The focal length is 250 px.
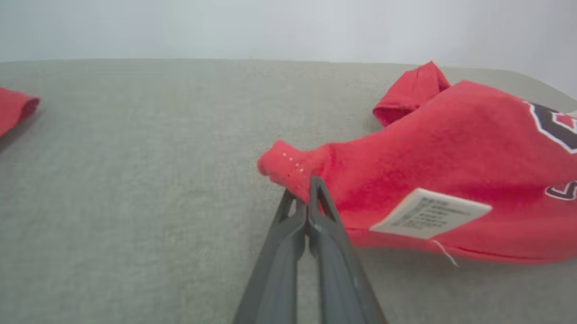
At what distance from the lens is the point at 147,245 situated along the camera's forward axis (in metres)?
0.135

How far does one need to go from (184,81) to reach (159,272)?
21.0 cm

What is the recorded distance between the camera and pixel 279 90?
28.4 cm

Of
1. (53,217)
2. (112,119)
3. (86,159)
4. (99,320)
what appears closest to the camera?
(99,320)

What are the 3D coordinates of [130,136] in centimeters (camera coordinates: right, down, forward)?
(-12.2, -1.9, 19.5)

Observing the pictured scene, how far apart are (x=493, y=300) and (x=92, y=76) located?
1.301 ft

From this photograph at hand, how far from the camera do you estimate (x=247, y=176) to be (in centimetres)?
17.8

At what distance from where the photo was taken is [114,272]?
4.86 inches

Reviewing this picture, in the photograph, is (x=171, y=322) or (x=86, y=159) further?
(x=86, y=159)

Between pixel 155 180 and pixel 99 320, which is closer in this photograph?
pixel 99 320

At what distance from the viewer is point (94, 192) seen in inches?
6.11

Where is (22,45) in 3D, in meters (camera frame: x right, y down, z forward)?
(-0.452, -0.199, 0.418)

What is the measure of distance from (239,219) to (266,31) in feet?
1.512

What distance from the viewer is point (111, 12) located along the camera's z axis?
0.429 metres

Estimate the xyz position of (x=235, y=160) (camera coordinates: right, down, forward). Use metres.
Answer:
(-0.040, -0.001, 0.188)

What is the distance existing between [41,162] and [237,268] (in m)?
0.156

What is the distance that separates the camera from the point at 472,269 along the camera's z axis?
152mm

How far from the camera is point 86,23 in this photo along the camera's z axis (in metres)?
0.427

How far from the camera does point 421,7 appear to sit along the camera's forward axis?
1.801 feet

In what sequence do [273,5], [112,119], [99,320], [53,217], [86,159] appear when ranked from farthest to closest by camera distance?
[273,5] → [112,119] → [86,159] → [53,217] → [99,320]

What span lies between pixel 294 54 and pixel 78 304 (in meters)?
0.541

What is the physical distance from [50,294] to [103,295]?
24 mm
